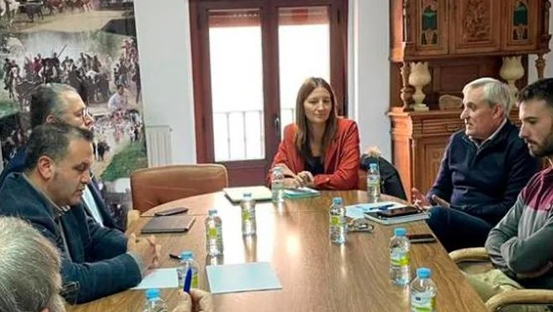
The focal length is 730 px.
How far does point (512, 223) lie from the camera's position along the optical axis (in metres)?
2.90

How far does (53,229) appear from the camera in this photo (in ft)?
7.41

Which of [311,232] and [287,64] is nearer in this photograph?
[311,232]

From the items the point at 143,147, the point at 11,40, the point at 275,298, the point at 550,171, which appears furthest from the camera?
the point at 143,147

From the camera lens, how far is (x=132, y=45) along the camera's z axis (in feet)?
17.0

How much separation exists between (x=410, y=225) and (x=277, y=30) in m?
3.42

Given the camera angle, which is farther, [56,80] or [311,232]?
[56,80]

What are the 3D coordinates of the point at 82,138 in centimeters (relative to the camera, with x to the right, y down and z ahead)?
(-63, -6, 232)

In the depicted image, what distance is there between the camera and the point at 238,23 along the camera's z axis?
6.06 m

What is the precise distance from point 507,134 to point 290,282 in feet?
5.49

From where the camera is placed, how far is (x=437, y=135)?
566 centimetres

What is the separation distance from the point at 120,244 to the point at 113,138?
2369 millimetres

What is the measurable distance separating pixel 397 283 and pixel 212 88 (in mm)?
4107

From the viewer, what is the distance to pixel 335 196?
3.72 meters

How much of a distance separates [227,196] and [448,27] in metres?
2.69

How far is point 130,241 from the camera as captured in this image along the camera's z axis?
8.56ft

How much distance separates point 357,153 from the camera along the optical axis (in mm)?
4119

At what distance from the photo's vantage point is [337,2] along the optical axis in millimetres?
6145

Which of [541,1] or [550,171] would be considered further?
[541,1]

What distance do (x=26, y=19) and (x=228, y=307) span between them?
3.06 meters

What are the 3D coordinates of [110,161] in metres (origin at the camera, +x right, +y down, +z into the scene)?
(-1.15, 0.04, 4.99)

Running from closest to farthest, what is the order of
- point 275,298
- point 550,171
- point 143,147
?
point 275,298 < point 550,171 < point 143,147

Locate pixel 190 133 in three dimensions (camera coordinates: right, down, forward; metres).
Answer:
(-0.71, -0.18, 6.01)
